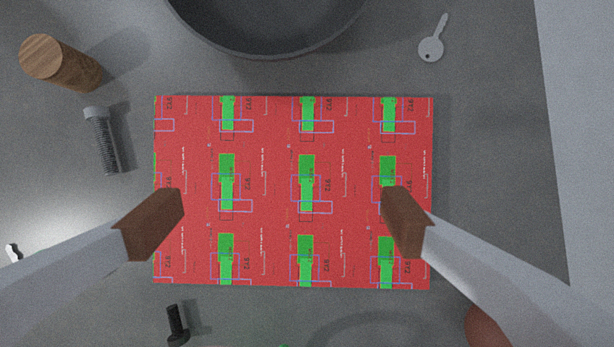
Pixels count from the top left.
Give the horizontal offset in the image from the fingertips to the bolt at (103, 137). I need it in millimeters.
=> 168 mm to the left
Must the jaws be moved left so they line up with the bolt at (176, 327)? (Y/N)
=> Y
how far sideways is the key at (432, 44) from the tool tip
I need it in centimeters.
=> 12.5 cm to the right
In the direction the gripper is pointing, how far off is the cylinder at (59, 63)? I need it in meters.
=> 0.118 m
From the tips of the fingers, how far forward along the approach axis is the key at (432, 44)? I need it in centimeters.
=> 15.6 cm
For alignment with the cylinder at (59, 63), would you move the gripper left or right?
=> left
